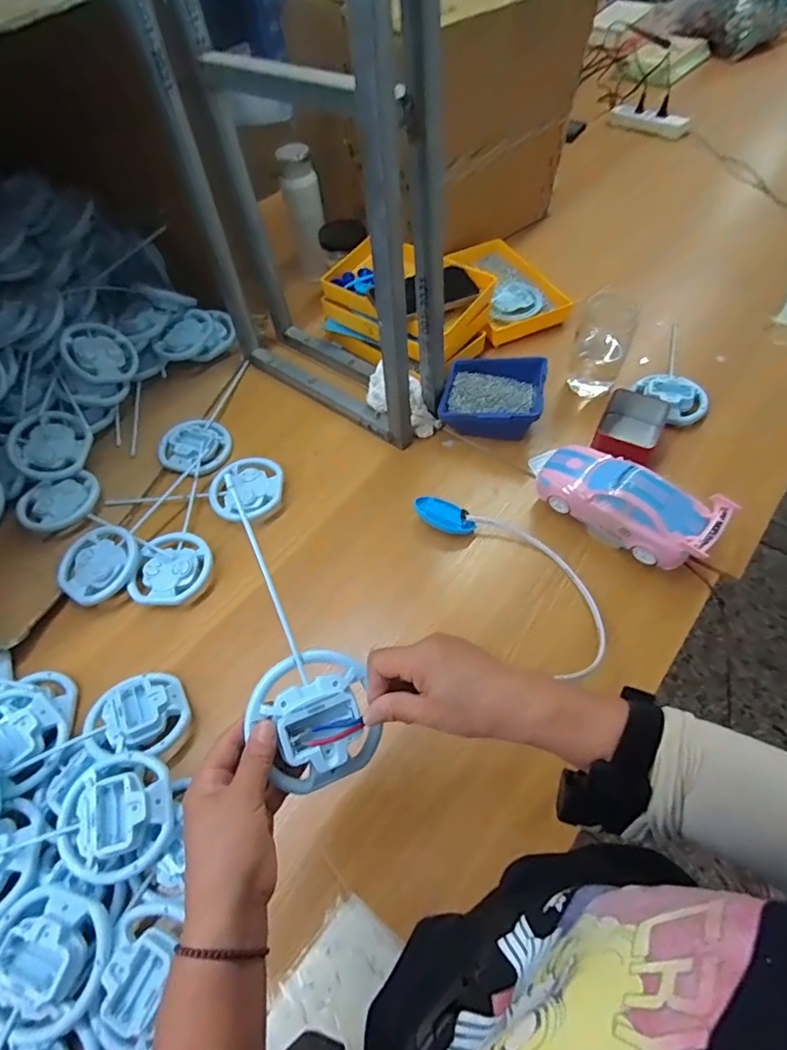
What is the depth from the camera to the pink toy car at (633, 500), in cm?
59.6
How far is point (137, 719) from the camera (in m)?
0.529
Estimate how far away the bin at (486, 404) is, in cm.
72.7
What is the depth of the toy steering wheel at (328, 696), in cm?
39.7
